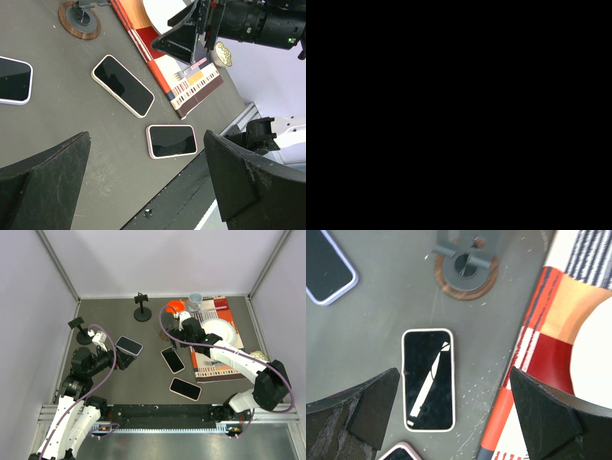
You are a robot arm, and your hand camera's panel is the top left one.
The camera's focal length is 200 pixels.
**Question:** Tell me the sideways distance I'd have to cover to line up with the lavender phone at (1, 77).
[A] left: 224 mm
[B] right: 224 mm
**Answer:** [A]

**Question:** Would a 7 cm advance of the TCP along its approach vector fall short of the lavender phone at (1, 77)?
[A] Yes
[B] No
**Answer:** [A]

